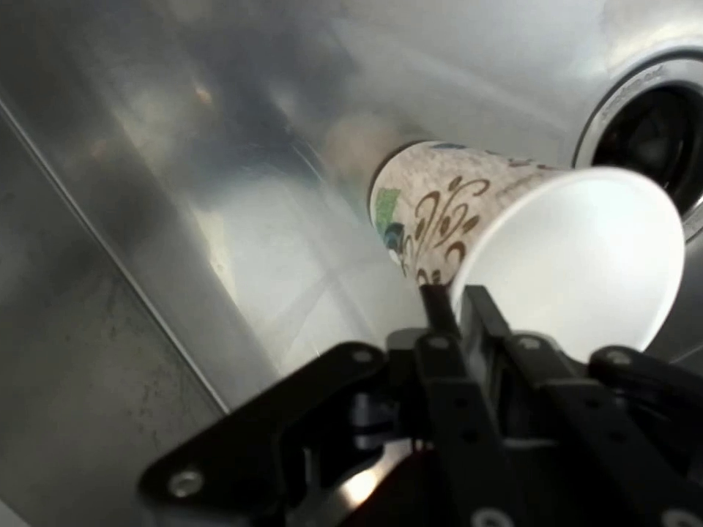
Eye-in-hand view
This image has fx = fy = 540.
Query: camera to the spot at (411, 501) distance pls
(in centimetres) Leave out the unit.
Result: 8.2
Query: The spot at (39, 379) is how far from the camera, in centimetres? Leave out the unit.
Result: 14.5
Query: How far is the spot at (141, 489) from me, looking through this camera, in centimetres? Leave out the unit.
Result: 8.1
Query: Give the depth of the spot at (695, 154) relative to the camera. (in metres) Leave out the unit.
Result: 0.316
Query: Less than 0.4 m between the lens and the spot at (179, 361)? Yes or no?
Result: Yes.
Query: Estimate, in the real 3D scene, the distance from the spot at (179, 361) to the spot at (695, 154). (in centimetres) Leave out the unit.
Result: 31.3
